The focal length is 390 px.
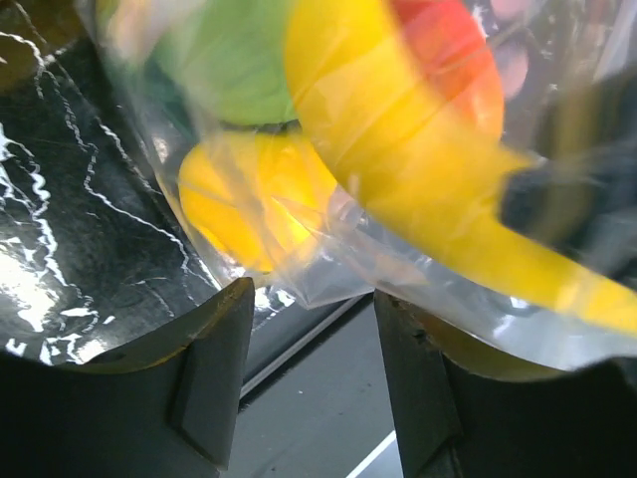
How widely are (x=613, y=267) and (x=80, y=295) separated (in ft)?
0.76

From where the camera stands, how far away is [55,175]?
19.5 centimetres

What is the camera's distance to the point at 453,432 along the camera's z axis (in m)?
0.07

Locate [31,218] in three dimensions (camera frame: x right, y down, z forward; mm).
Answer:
(-146, -12, 194)

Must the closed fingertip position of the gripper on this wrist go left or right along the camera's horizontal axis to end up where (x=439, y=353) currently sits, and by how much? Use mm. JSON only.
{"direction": "right", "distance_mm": 27}

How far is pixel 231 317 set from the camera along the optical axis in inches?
4.61

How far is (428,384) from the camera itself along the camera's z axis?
84 mm

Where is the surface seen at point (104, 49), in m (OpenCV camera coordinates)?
(-0.108, -0.097, 0.192)

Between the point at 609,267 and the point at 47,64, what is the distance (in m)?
0.24

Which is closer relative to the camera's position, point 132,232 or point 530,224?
point 530,224

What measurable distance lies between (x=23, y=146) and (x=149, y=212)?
0.213ft

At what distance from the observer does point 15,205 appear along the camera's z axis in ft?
0.62

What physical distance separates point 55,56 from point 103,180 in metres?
0.06

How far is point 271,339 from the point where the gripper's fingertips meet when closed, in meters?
0.13

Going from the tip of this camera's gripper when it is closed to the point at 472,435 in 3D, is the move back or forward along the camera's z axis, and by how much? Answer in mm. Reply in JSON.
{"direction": "back", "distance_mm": 87}

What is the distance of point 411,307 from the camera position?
0.12 meters

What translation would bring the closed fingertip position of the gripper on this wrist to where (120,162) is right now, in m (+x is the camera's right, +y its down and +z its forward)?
(-0.105, -0.062, 0.058)

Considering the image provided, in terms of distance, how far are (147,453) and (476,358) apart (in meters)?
0.07

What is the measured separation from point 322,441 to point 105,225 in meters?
0.23

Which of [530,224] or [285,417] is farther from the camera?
[285,417]

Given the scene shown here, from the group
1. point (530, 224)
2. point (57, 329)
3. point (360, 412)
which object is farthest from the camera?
point (360, 412)

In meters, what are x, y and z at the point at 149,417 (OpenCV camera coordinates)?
(-0.028, 0.029, 0.063)

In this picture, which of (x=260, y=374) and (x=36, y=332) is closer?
(x=36, y=332)

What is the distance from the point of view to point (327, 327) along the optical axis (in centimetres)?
29.0

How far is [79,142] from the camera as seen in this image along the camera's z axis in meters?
0.20

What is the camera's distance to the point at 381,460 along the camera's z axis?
0.34 metres

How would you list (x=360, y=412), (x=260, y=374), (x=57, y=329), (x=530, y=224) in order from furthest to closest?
(x=360, y=412) → (x=260, y=374) → (x=57, y=329) → (x=530, y=224)
